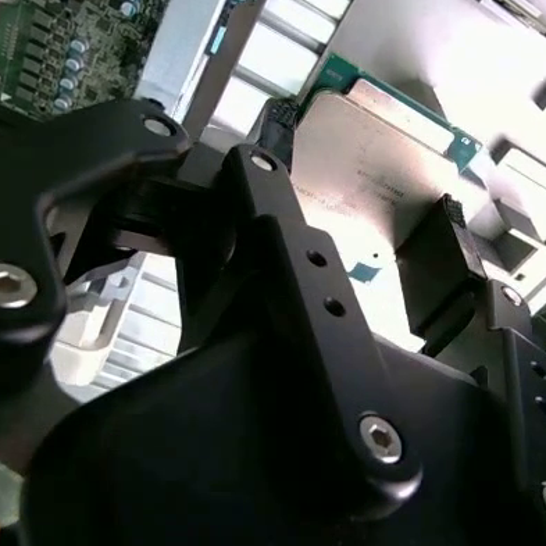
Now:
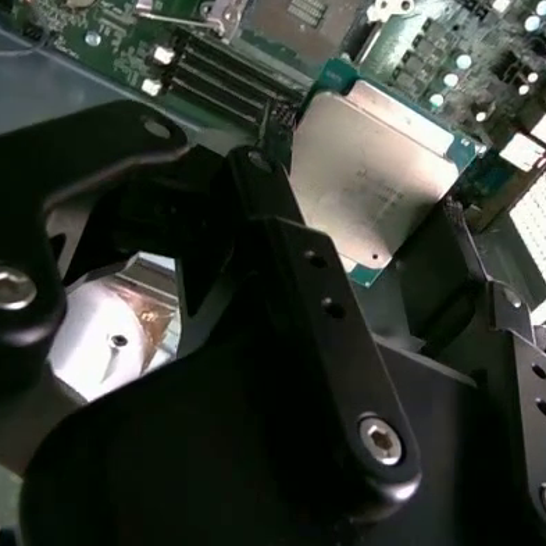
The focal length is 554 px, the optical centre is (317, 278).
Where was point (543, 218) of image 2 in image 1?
hidden
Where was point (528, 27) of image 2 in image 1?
[125, 12]
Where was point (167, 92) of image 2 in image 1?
out of view
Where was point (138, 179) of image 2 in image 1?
on the gripper
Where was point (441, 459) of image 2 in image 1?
on the gripper
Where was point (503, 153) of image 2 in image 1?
hidden
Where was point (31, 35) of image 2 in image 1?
out of view
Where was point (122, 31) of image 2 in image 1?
out of view
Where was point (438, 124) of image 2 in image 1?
moved
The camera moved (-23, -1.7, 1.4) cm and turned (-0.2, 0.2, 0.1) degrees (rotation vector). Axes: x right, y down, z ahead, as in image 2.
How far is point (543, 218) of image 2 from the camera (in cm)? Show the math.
In image 1: hidden, so can't triangulate
Depth ≈ 30.6 cm
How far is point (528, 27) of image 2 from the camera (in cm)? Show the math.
In image 1: (125, 12)
Lens distortion: small
Corrected for the turn = (125, 12) rotated by (0.2, -0.2, -0.1) degrees = (122, 10)
Disparity in x = 122 − 528 = -406 px
Pixels from centre = 122 − 317 = -195 px
Depth = (focal length × move right − pixels from centre × move ahead) ÷ disparity = (554 × (-23) − (-195) × 1.4) ÷ (-406) = (-12742 − (-273)) ÷ (-406) = -12469 ÷ (-406) = 30.7 cm
